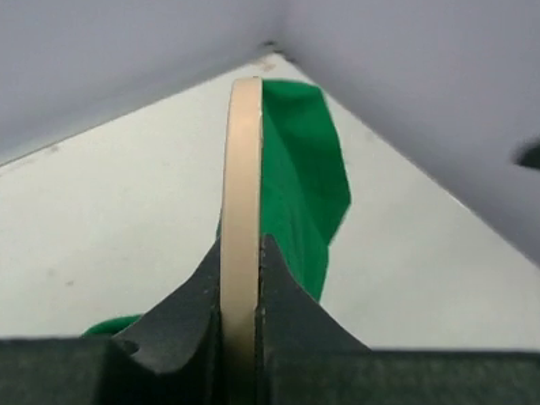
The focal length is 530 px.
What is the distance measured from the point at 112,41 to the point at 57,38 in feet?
0.280

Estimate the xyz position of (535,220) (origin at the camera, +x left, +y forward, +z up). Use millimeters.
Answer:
(-407, 808, -28)

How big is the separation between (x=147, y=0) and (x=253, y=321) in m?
0.739

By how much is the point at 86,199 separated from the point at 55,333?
0.627 feet

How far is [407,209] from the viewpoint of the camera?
31.73 inches

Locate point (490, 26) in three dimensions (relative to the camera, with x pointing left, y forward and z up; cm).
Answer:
(-30.6, 72.2, 24.4)

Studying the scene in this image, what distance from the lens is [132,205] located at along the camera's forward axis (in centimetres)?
71.6

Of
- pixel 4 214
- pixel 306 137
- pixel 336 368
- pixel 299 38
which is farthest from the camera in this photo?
pixel 299 38

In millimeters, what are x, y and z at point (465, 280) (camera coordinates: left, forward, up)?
(-274, 743, -109)

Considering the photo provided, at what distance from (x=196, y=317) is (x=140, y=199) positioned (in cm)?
65.9

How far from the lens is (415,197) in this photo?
0.824 metres

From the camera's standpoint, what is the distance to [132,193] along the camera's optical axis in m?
0.729

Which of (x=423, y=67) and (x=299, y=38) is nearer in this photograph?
(x=423, y=67)

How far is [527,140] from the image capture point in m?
0.758

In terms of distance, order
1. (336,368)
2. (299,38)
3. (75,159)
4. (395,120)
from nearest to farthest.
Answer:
(336,368)
(75,159)
(395,120)
(299,38)

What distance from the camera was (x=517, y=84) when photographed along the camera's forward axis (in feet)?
2.397

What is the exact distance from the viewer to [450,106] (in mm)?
824

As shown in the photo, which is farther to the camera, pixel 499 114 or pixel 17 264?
pixel 499 114

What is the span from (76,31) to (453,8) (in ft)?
1.732

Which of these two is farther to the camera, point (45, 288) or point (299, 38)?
point (299, 38)

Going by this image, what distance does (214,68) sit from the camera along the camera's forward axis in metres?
0.936

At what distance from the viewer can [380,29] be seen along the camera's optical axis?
2.813 ft

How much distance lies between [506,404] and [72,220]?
2.310ft
